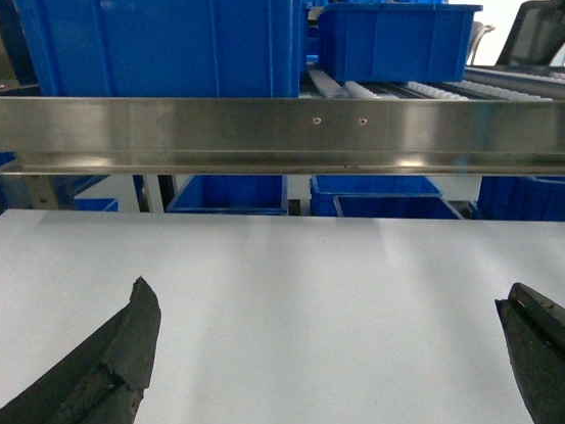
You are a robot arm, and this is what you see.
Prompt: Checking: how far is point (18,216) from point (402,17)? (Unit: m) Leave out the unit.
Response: 0.859

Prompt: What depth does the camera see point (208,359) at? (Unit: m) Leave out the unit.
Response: 0.399

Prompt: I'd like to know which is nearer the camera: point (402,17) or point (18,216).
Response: point (18,216)

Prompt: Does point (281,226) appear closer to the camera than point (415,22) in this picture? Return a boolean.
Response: true

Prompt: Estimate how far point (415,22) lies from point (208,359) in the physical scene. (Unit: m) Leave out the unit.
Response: 0.870

